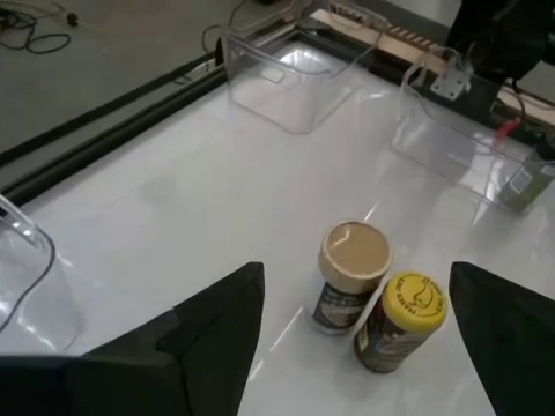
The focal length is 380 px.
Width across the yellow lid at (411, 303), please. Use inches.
I'd estimate 1.9 inches.
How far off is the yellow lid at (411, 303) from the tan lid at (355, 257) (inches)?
About 2.1 inches, straight-line.
